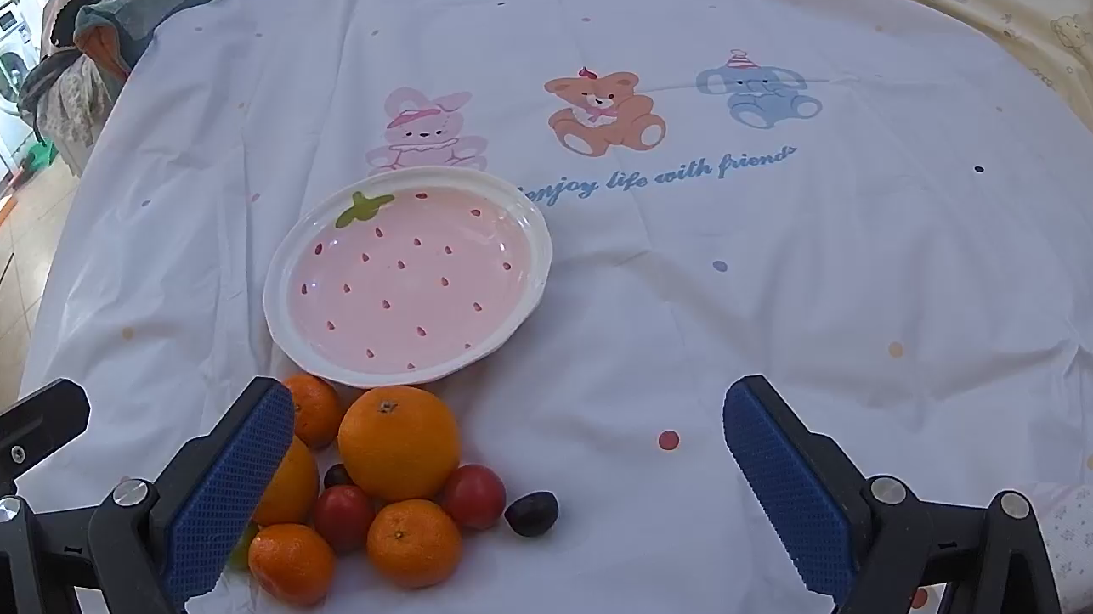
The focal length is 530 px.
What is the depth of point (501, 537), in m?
0.22
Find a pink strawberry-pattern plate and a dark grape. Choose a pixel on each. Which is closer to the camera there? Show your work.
Pink strawberry-pattern plate: at (529, 229), depth ≈ 35.7 cm
Dark grape: at (532, 514), depth ≈ 21.4 cm
Compare the depths: 21.4 < 35.7
Closer to the camera: dark grape
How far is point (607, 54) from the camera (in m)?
0.54
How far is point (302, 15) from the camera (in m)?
0.67
